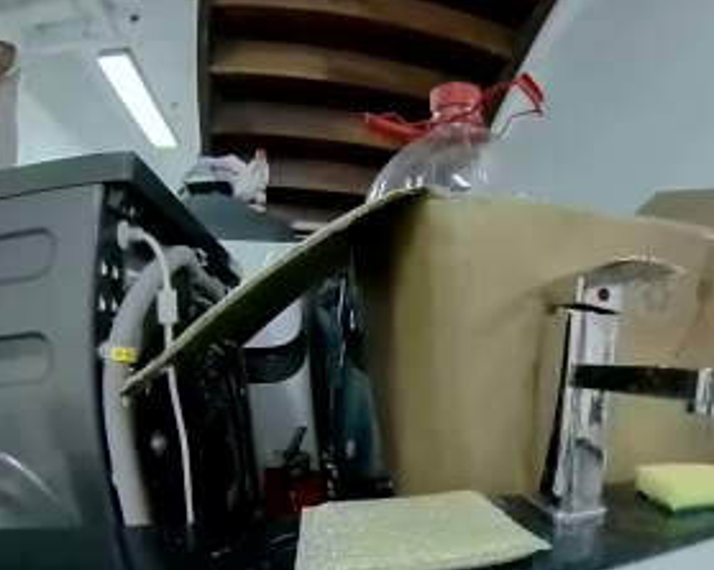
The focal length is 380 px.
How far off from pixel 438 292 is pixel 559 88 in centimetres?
152.4

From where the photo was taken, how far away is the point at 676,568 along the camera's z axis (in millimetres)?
148

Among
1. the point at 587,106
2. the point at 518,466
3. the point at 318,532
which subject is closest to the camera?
the point at 318,532

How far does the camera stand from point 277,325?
119.0cm

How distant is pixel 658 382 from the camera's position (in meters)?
0.139

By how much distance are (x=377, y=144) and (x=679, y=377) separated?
1902 mm

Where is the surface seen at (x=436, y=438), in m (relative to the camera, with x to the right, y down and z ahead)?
(0.059, 0.122, 0.297)

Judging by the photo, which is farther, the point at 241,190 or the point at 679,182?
the point at 241,190

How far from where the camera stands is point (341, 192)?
2103 mm

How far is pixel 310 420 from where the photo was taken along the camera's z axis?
117.0 cm

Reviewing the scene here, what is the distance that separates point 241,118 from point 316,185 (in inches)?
17.91

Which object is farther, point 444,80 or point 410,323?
point 444,80

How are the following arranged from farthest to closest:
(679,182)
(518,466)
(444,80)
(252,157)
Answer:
(252,157)
(444,80)
(679,182)
(518,466)

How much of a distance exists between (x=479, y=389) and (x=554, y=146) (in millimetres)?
1404

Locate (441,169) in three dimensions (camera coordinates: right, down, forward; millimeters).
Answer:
(88, -133, 457)

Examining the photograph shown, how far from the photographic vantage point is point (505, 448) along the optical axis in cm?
26.4

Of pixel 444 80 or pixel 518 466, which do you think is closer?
pixel 518 466

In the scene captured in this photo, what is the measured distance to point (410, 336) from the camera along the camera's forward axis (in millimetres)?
321

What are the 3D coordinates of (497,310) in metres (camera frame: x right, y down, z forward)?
(0.097, 0.015, 0.267)

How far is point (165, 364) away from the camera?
25.3cm

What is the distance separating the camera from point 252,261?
116.9 centimetres

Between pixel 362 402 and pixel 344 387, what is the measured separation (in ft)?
0.322

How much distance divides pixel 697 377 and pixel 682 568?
0.174 meters
